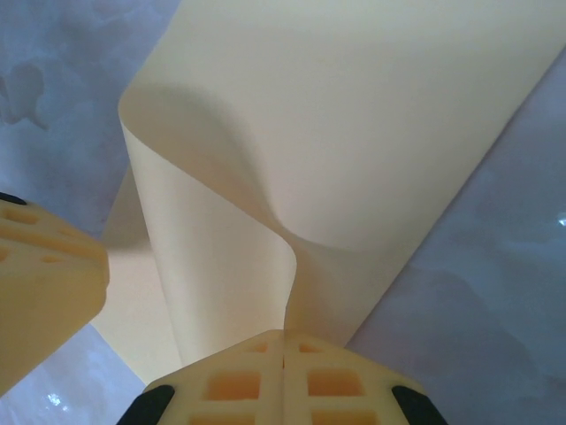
Estimate the real-world distance between the spot at (115, 291) and the spot at (463, 83).
A) 0.131 m
B) 0.234 m
C) 0.419 m
D) 0.073 m
Answer:
A
Tell me if the spot at (372, 69) is farther away than the spot at (134, 275).
A) No
B) Yes
Answer:
A
Checking: how far is the spot at (316, 129) from my camera right now?
A) 0.053 m
B) 0.089 m
Answer:
B
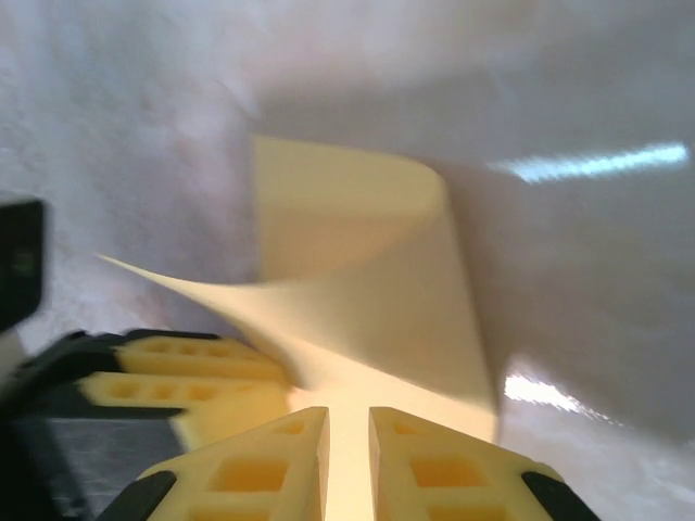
Estimate the real-world distance between the spot at (123, 381) and the spot at (72, 92).
A) 0.088 m
B) 0.563 m
C) 0.163 m
D) 0.303 m
Answer:
C
Tell me if the spot at (229, 132) is farther away than the spot at (45, 450).
A) Yes
B) No
Answer:
A
Checking: how far is the spot at (72, 92) from my camera right now?
A) 0.413 m
B) 0.214 m
Answer:
B
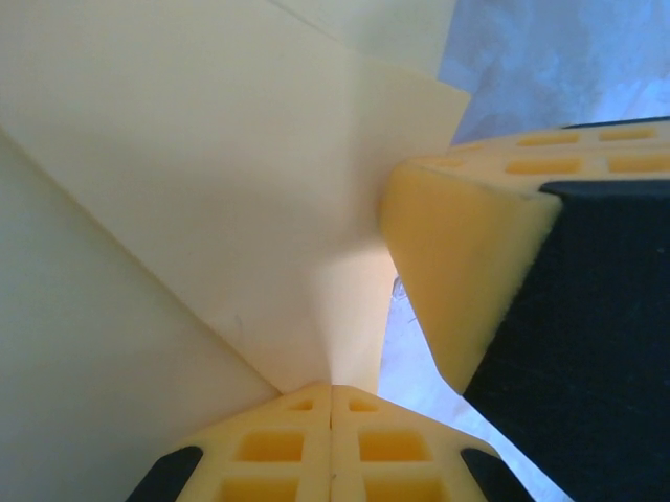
Estimate the real-world distance between the spot at (430, 93) and the spot at (376, 208).
A) 0.027 m
B) 0.058 m
Answer:
A
Checking: how far is the spot at (247, 289) from my camera right now?
A) 0.035 m
B) 0.073 m
Answer:
B
